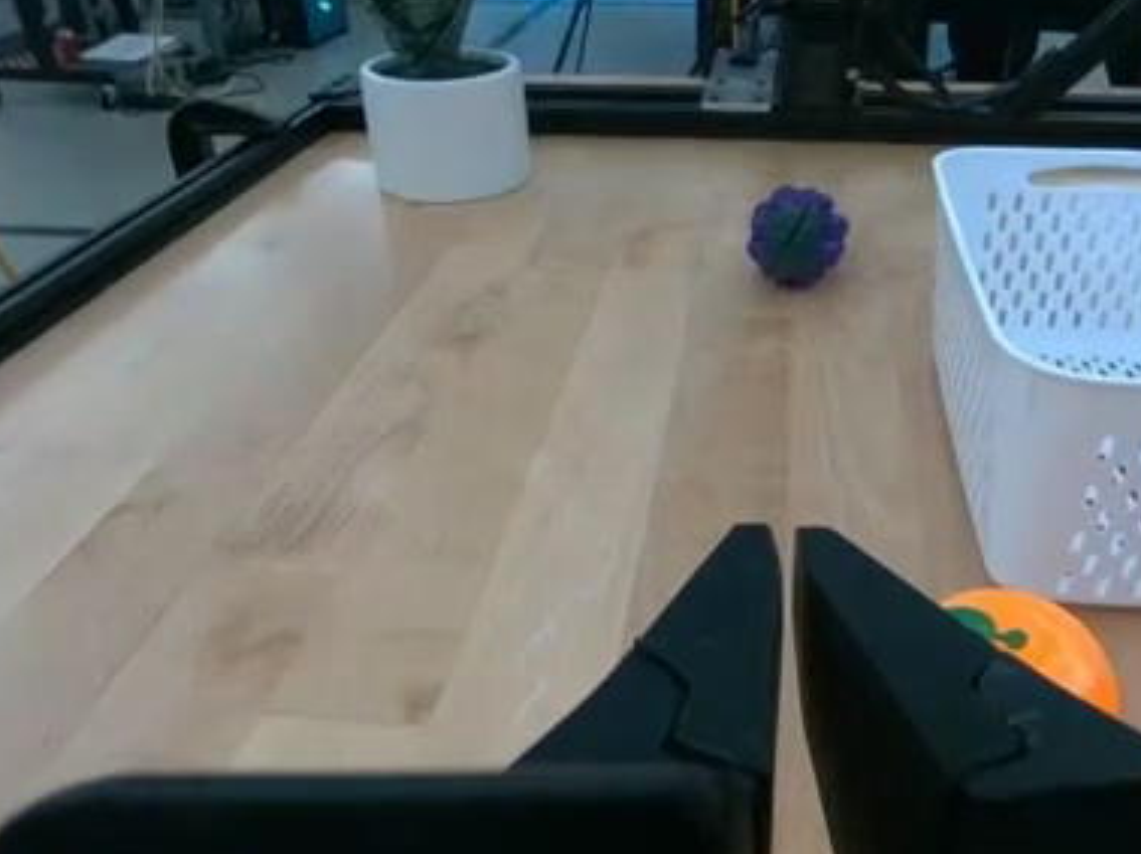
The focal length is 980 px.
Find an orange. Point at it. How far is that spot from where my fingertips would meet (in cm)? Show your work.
Where the fingertips would meet: pixel (793, 578), depth ≈ 11.0 cm
Orange: pixel (1033, 629), depth ≈ 23.2 cm
Ahead = object depth - fingertip depth = 23.2 - 11.0 = 12.2 cm
Right of the fingertips ≈ 6.9 cm
Down from the fingertips ≈ 3.4 cm
Straight-line distance = √(ahead² + right² + down²) = √(12.2² + 6.9² + 3.4²) = 14.4 cm
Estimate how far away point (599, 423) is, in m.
0.390
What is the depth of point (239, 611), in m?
0.300
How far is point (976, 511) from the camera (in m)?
0.322
